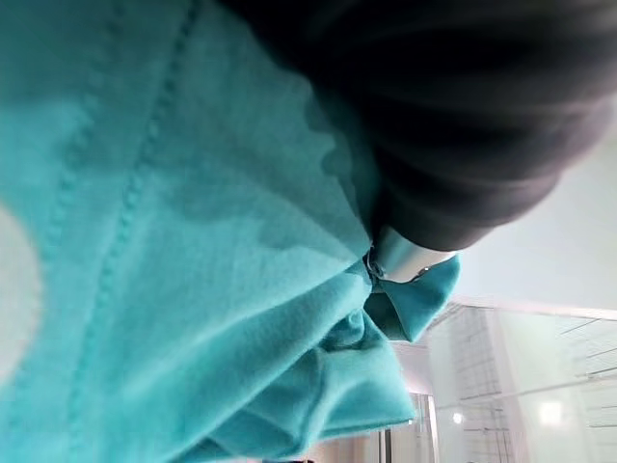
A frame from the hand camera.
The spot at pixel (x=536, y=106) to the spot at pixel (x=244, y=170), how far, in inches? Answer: 2.1 inches
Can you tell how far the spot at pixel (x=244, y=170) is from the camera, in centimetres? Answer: 6.3 centimetres
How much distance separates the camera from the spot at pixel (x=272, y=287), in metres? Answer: 0.069 metres
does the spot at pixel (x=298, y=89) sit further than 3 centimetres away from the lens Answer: yep
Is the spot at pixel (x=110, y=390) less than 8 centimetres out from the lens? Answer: yep
